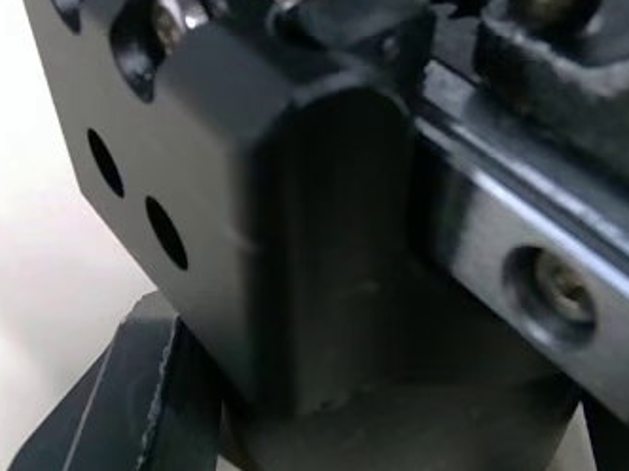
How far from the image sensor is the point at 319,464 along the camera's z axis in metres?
0.08

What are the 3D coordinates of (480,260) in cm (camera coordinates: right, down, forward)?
(1.2, 0.2, 5.3)

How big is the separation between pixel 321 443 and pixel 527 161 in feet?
0.13

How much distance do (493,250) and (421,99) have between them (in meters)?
0.01

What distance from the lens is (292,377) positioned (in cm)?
6.0

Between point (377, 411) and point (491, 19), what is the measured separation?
0.04 m

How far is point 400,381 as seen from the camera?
0.07 metres

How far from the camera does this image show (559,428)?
0.08 meters

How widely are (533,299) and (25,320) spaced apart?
80 mm

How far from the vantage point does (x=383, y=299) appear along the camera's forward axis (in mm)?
58

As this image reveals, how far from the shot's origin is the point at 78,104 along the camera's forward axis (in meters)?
0.07

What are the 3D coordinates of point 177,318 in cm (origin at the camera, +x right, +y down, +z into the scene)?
(-1.4, 0.8, 7.4)

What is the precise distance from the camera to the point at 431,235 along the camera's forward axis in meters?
0.06

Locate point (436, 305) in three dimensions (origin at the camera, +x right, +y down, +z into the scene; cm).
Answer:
(1.0, 0.6, 6.1)

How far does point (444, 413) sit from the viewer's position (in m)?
0.07

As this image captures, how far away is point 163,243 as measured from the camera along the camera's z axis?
6.3 cm

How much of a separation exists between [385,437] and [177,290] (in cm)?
2.7

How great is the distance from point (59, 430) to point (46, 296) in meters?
0.05
